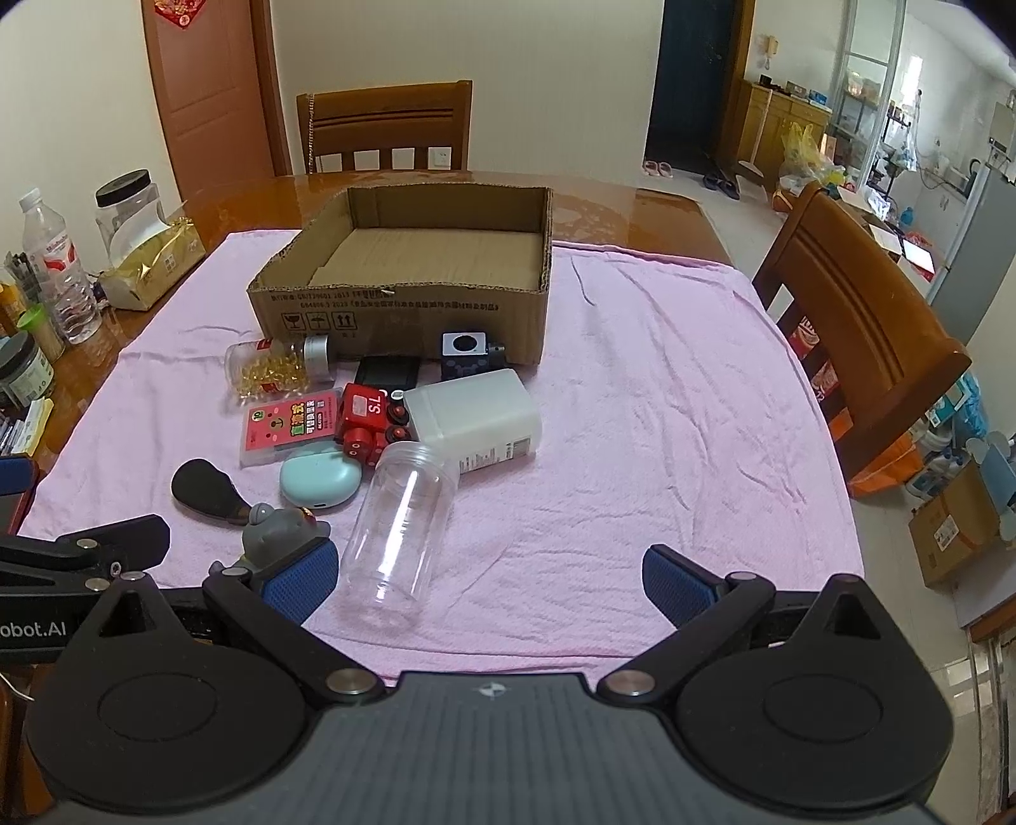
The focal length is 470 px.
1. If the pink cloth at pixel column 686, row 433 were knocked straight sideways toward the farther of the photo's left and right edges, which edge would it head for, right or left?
Left.
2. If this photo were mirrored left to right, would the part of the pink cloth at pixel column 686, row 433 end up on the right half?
No.
